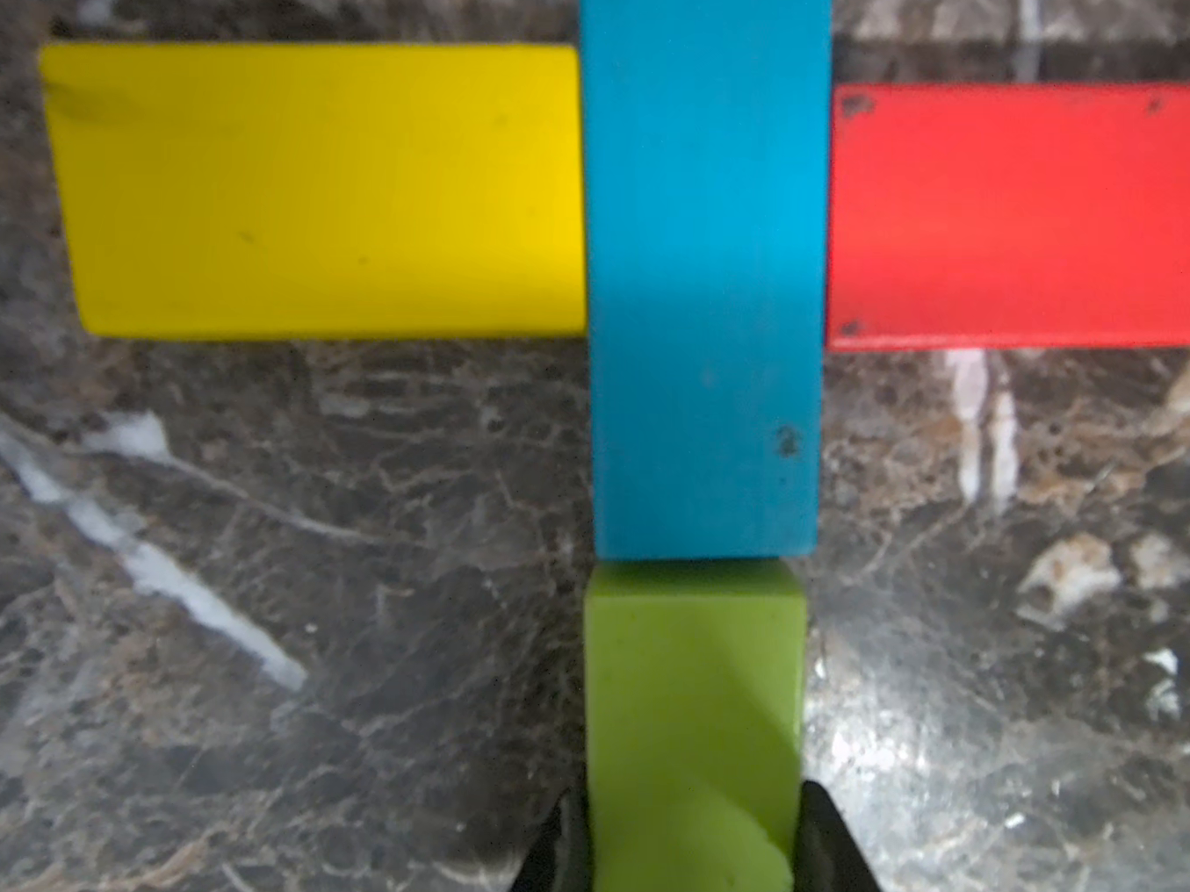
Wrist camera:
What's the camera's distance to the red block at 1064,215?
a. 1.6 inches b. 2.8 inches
b
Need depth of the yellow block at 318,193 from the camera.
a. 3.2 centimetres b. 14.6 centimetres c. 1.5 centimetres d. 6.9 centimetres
d
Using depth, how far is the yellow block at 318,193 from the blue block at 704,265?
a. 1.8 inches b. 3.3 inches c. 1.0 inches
a
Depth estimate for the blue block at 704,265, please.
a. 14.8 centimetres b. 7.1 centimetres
b
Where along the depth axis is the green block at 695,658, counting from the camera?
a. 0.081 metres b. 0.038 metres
a
